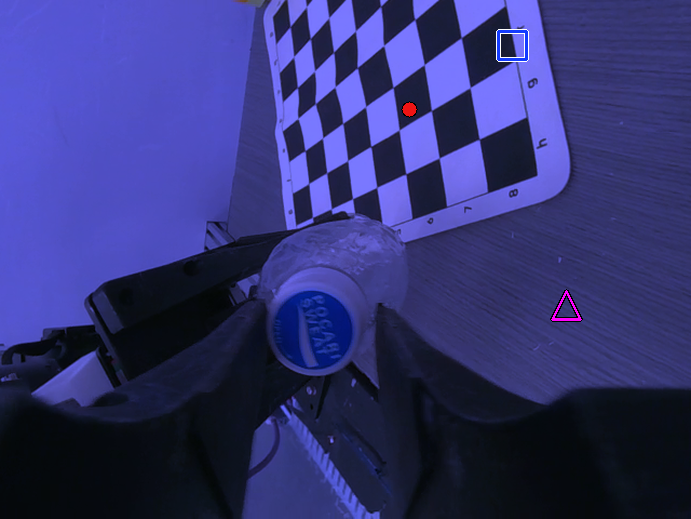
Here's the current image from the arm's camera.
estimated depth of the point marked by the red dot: 37.0 cm.
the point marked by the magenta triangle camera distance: 27.0 cm.
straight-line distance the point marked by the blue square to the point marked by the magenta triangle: 16.2 cm.
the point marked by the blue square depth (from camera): 29.2 cm.
